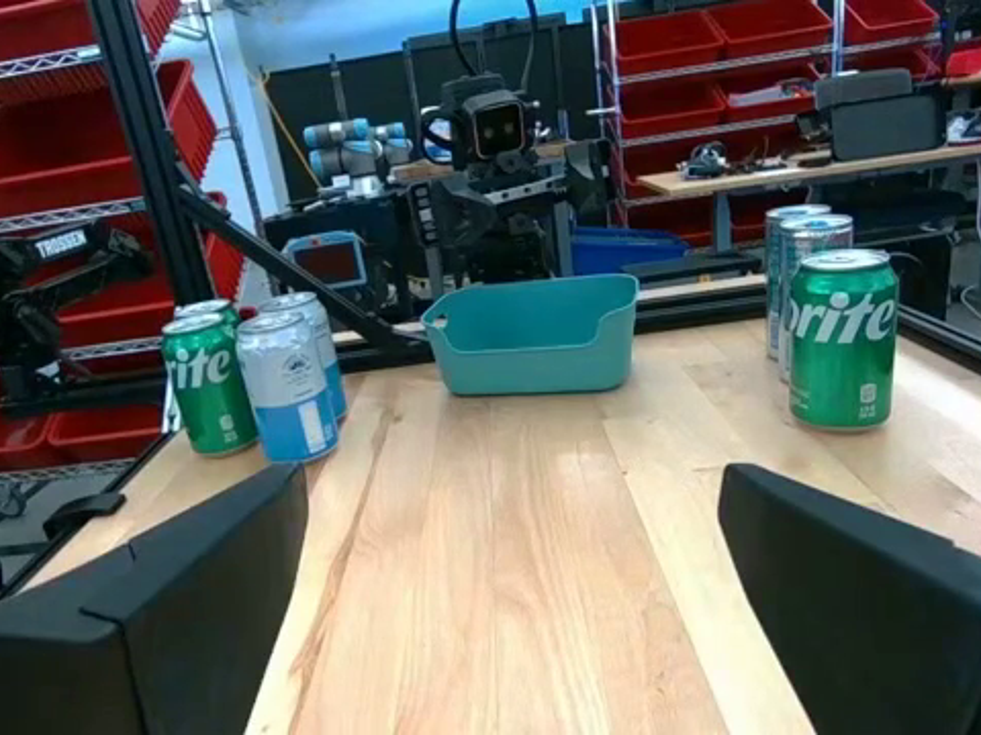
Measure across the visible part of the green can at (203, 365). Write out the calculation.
True span ~ 12.4 cm
Edges: (193, 318), (223, 453)
Apparent span = sqrt((223 - 193)**2 + (453 - 318)**2) = 138 px
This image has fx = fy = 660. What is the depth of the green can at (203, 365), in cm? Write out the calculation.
Depth = focal length * true span / apparent span = 660 * 12.4 / 138 = 59.3 cm
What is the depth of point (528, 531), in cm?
42.0
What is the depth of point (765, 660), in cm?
29.5
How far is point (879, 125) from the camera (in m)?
2.414
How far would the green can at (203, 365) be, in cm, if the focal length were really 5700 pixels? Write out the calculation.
Depth = focal length * true span / apparent span = 5700 * 12.4 / 138 = 512.2 cm
